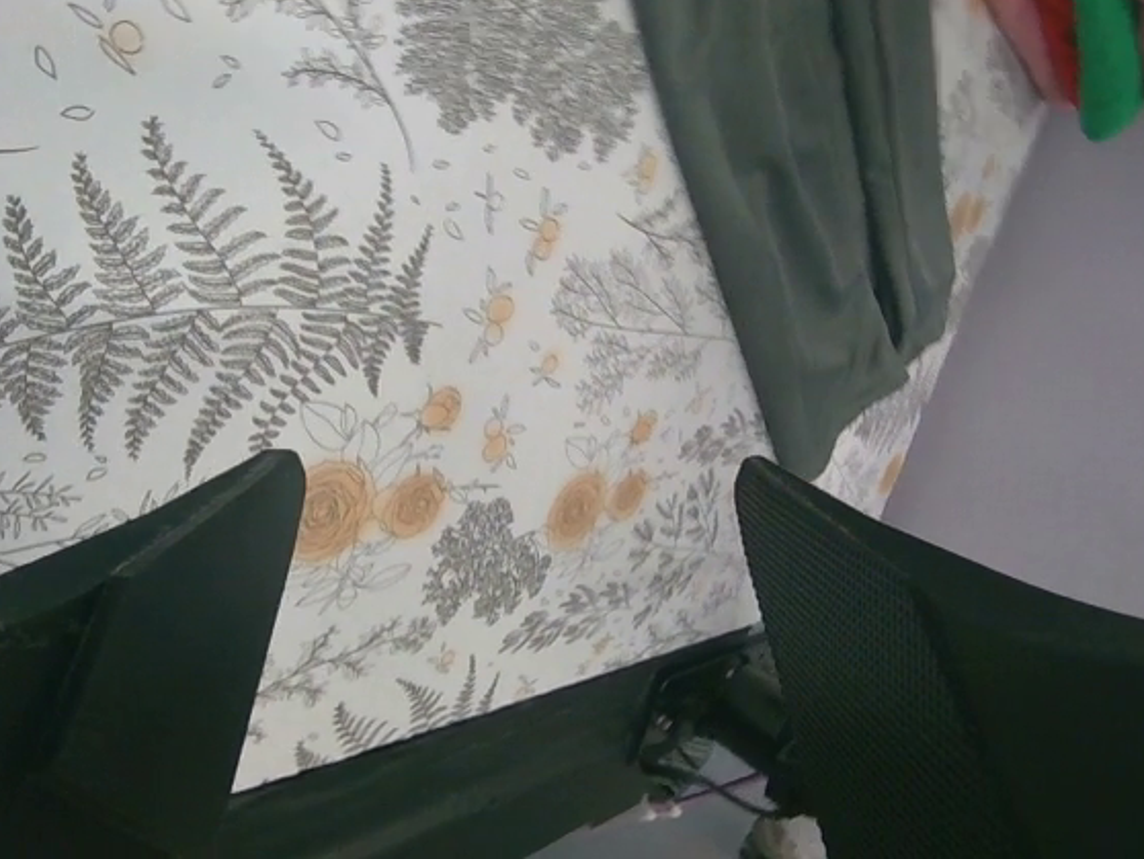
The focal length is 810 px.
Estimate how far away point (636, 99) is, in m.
0.320
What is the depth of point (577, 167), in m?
0.309
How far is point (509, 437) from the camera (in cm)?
33.6
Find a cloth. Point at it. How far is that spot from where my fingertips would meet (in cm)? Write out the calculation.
Where the fingertips would meet: at (511, 472), depth ≈ 14.9 cm
Cloth: at (1106, 7), depth ≈ 49.8 cm
Ahead = object depth - fingertip depth = 49.8 - 14.9 = 34.9 cm
Right of the fingertips ≈ 36.9 cm
Down from the fingertips ≈ -24.8 cm
Total distance = sqrt(ahead^2 + right^2 + down^2) = sqrt(34.9^2 + 36.9^2 + (-24.8)^2) = 56.5 cm
